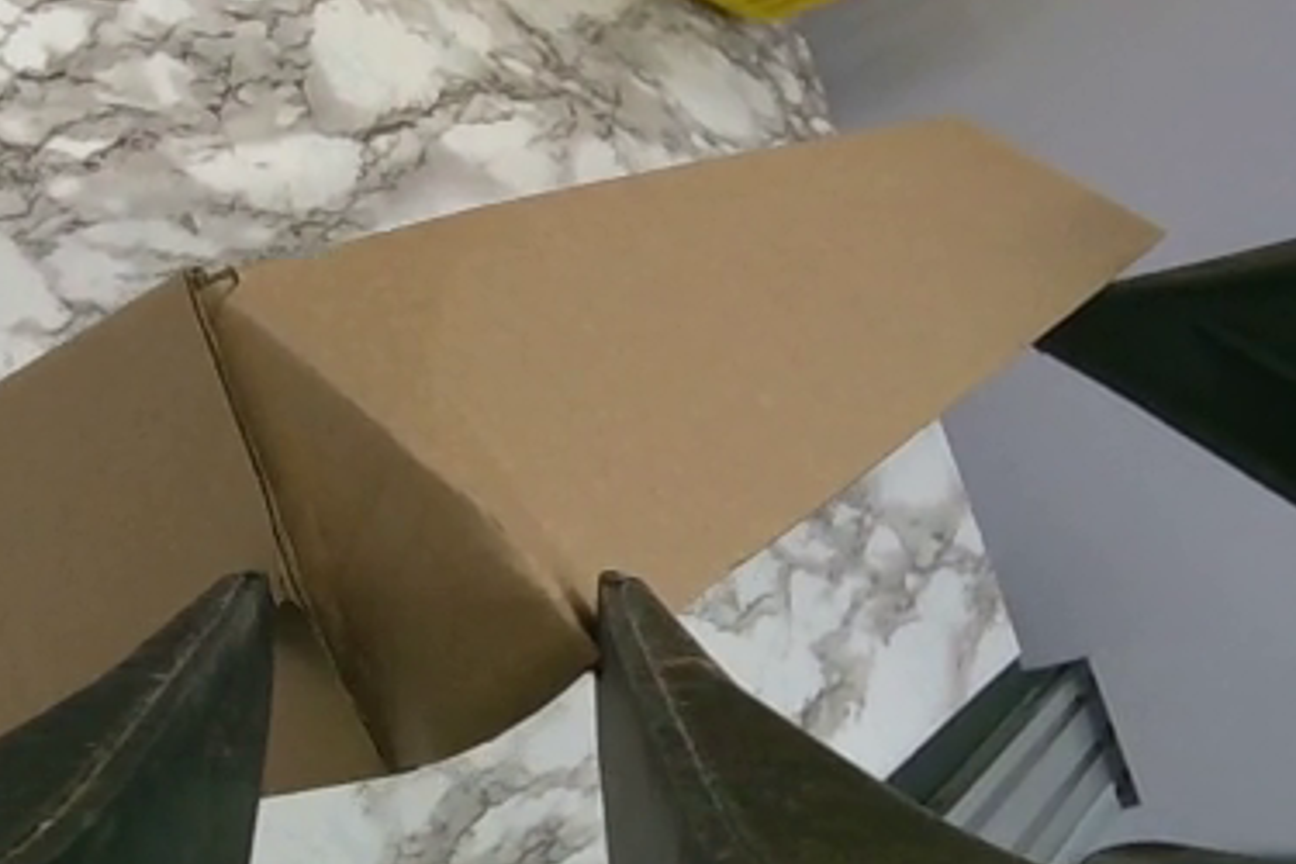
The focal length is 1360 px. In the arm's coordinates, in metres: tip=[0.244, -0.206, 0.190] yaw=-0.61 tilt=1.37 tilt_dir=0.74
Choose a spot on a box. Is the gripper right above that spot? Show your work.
Box: at (509, 430)
Going straight down, the gripper lands at: (424, 612)
Error right in the picture: about 0.008 m
Error up in the picture: about 0.022 m
Picture right, in the arm's axes = (cos(yaw), sin(yaw)) = (cos(-0.61), sin(-0.61)) = (0.820, -0.573)
Picture up, in the arm's axes = (-sin(yaw), cos(yaw)) = (0.573, 0.820)
Move = error right * picture right + error up * picture up = 0.008 * (0.820, -0.573) + 0.022 * (0.573, 0.820) = (0.019, 0.013) m
Target = tip + move = (0.244, -0.206) + (0.019, 0.013) = (0.263, -0.193) m
Length of the move = sqrt(0.019^2 + 0.013^2) = 0.023 m
Lined up (within 0.02 m)? 0.023 >= 0.02, so no
